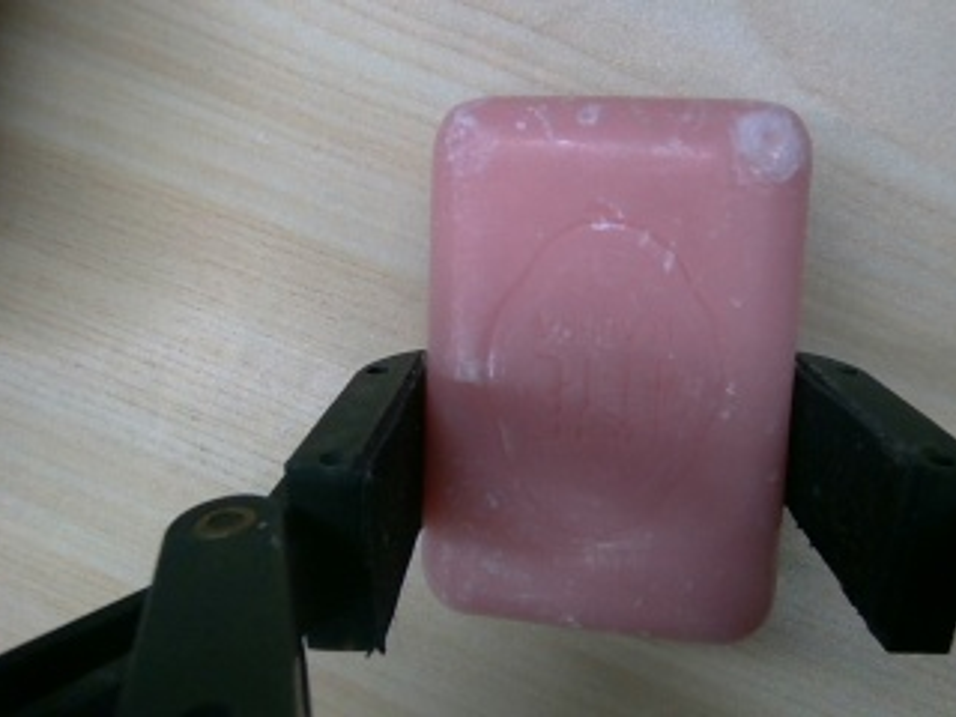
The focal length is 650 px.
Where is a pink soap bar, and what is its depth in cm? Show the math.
Pixel: (619, 204)
Endpoints: (606, 629), (623, 101)
Size in the image = √((623 - 606)² + (629 - 101)²) = 528 px
Actual size ≈ 6.7 cm
Distance = focal length × actual size / size in the image = 650 × 6.7 / 528 = 8.2 cm
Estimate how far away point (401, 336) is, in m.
0.122
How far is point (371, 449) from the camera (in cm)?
7.1
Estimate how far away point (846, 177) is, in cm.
10.8
